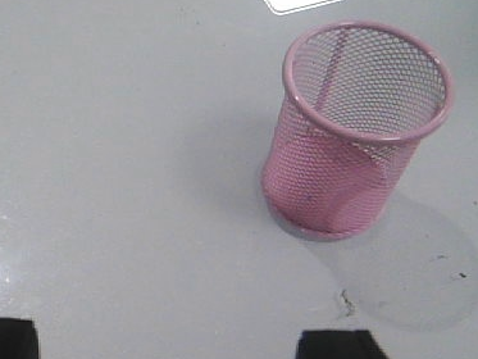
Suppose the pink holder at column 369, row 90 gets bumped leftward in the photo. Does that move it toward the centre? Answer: yes
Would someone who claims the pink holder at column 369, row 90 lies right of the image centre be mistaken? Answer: no
